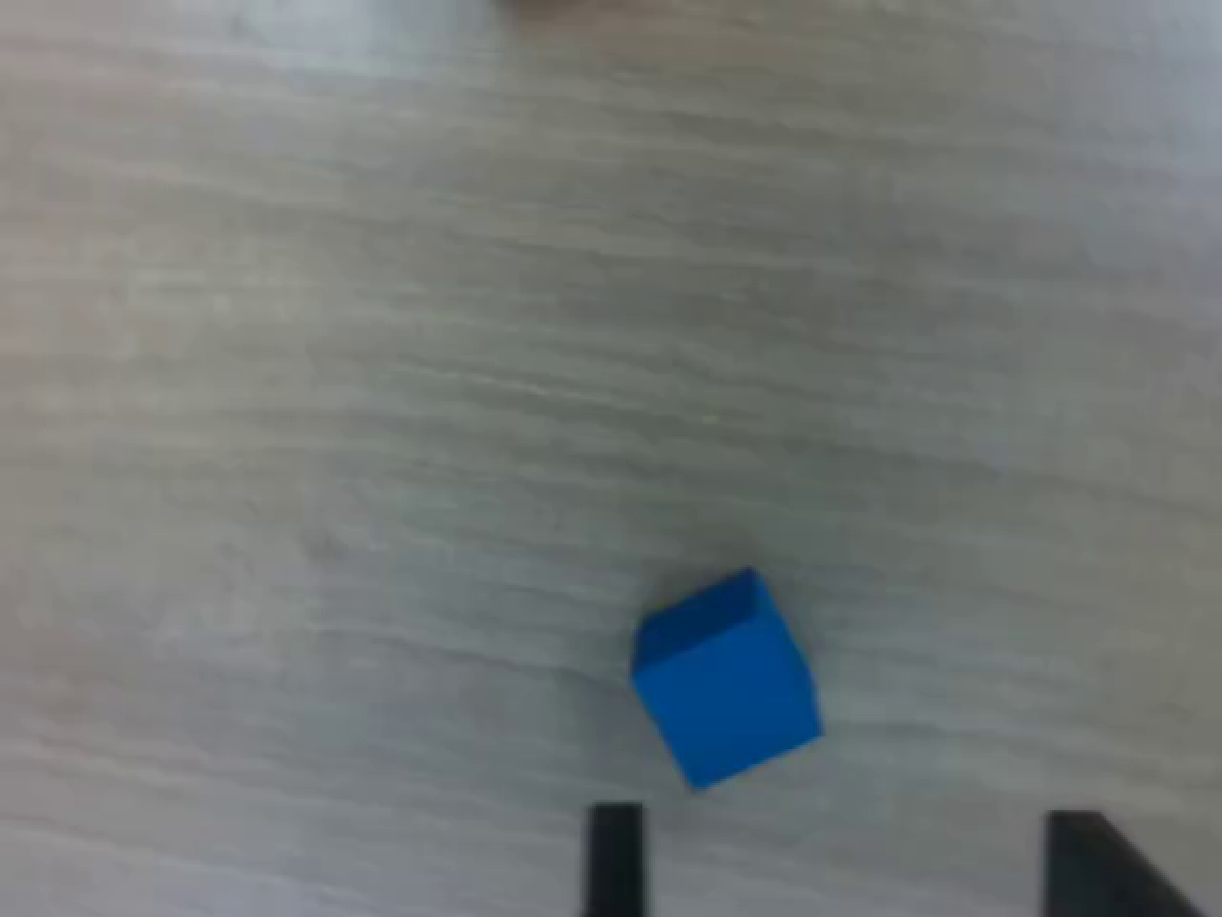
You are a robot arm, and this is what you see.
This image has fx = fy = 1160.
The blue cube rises 2.6 cm from the tabletop.
